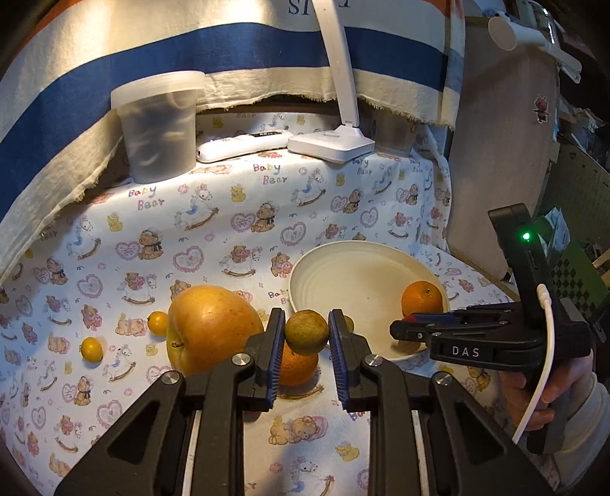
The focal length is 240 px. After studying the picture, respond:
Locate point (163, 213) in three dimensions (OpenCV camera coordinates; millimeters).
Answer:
(-136, -40, 196)

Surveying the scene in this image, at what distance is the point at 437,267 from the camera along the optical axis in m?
0.386

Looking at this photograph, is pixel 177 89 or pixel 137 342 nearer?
pixel 177 89

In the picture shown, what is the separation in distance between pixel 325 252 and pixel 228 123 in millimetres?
233

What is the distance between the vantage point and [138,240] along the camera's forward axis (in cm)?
19.4

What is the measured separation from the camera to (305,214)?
0.957 feet

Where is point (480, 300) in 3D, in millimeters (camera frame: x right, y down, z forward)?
(283, 73, 291)

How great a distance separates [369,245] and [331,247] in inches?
2.32

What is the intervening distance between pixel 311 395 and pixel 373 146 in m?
0.339

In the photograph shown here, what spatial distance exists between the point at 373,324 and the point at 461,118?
40.7 centimetres

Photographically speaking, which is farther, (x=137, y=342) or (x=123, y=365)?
(x=137, y=342)

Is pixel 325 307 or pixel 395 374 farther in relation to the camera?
pixel 325 307

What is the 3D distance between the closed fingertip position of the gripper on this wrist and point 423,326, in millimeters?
110

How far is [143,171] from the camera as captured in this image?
0.184 meters

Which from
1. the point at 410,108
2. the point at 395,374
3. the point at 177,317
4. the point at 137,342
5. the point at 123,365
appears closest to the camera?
the point at 395,374

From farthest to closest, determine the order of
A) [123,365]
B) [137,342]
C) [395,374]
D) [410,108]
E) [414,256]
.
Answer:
1. [414,256]
2. [410,108]
3. [137,342]
4. [123,365]
5. [395,374]

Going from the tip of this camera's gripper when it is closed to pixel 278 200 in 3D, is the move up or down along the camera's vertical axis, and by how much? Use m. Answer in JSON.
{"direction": "up", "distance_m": 0.096}

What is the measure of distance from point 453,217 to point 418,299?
27.3 cm

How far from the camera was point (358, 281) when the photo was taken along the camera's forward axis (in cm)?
29.7

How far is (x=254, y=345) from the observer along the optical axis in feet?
0.297

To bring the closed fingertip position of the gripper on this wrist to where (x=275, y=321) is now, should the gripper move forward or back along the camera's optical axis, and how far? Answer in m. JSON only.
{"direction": "back", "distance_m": 0.024}

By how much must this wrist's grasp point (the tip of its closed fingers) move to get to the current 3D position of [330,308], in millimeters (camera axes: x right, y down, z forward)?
(31, 26, 129)

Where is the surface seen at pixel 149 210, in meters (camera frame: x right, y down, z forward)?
(-0.147, -0.043, 0.186)

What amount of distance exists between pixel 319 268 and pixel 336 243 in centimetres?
4.8

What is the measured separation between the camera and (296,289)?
269 millimetres

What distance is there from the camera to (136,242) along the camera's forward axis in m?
0.194

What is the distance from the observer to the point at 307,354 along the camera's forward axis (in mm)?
117
